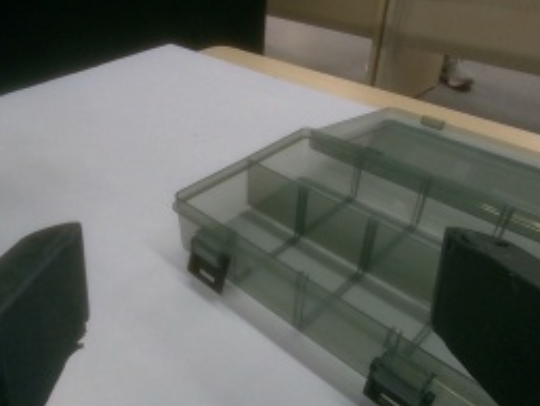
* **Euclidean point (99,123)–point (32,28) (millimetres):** 316
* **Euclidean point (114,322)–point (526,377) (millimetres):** 208
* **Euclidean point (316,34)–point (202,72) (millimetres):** 2611
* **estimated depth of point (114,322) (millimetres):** 239
